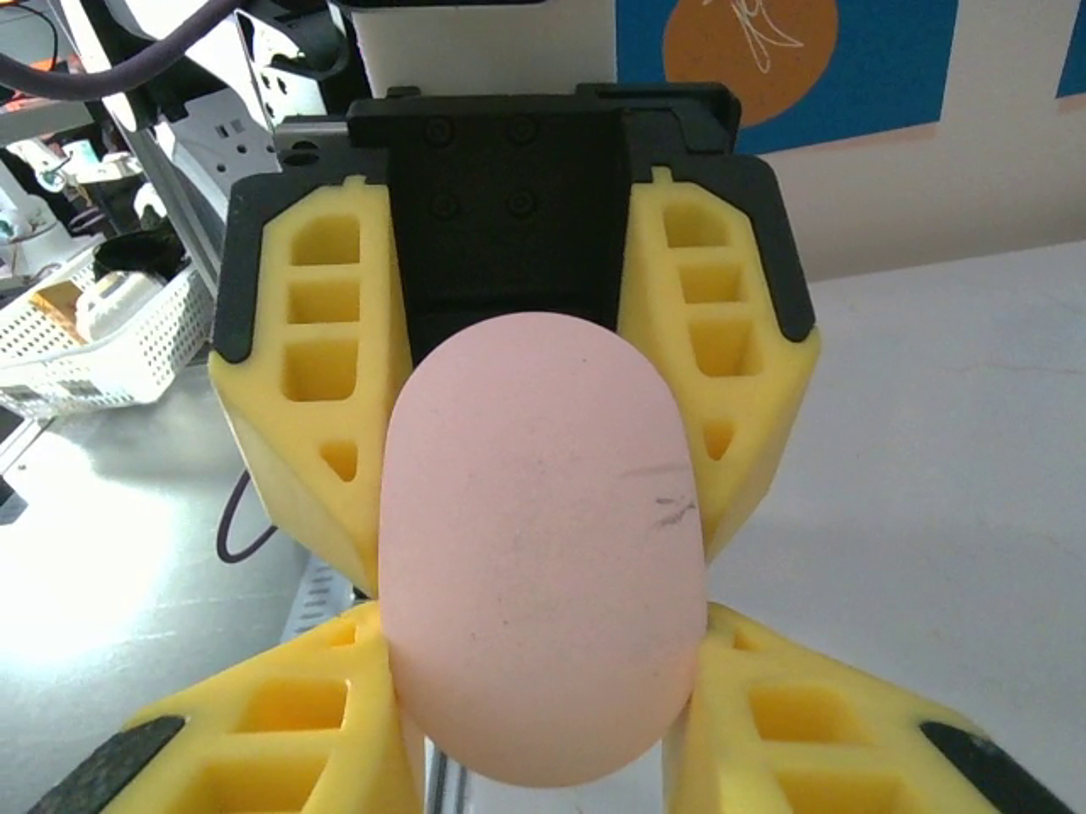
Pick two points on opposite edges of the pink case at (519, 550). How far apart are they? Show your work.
Real size ≈ 3.8 cm
Opposite edges: (379, 550), (703, 550)
Size in pixels = 703 − 379 = 324 px
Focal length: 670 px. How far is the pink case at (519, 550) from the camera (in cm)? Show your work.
Depth = focal length × real size ÷ size in pixels = 670 × 3.8 ÷ 324 = 7.9 cm
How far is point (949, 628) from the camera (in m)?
0.39
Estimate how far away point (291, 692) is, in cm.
6.9
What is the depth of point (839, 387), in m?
0.57
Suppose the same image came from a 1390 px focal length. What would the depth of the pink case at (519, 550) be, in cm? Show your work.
Depth = focal length × real size ÷ size in pixels = 1390 × 3.8 ÷ 324 = 16.3 cm
